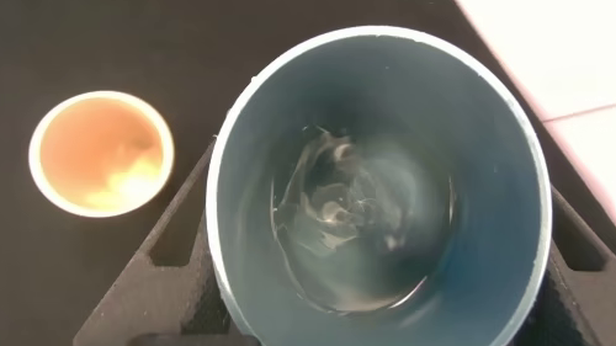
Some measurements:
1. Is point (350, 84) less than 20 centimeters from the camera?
Yes.
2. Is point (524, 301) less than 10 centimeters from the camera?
Yes.
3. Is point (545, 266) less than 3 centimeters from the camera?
No.
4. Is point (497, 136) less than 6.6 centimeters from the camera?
No.
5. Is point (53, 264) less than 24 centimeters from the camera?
No.
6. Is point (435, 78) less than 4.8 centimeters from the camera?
No.
